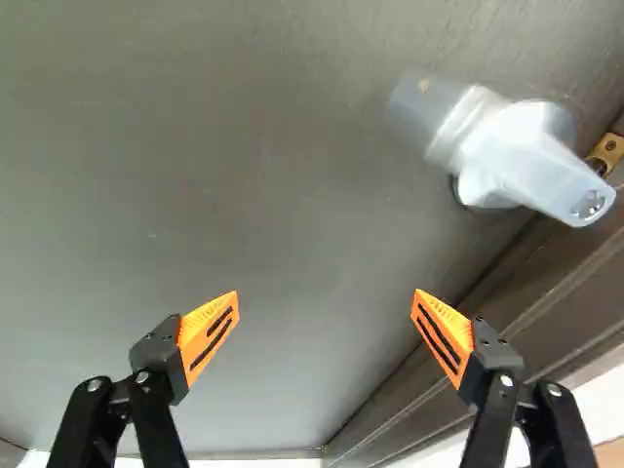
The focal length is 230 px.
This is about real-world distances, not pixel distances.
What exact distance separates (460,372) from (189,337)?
0.473 feet

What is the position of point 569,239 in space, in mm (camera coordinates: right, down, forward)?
(199, -3, 181)

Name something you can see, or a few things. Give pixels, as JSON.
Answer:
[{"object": "handle", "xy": [518, 155]}]

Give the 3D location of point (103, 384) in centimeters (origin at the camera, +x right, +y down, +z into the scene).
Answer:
(-9.7, 6.3, 10.1)

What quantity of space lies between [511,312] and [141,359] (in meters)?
0.289

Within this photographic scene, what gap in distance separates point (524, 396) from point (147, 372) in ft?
0.548

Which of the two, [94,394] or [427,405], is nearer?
[94,394]

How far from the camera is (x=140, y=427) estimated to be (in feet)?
0.275

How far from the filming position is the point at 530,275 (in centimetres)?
20.8

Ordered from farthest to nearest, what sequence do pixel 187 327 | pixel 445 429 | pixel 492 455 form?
pixel 445 429
pixel 187 327
pixel 492 455

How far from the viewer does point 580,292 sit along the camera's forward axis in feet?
0.571

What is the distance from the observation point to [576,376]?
17.6cm

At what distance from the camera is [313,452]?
77.6cm

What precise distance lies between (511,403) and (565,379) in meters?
0.155

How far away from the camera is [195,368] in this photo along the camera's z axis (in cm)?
13.0

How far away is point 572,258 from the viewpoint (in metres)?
0.178

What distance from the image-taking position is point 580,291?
0.572ft

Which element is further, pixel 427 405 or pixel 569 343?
pixel 427 405
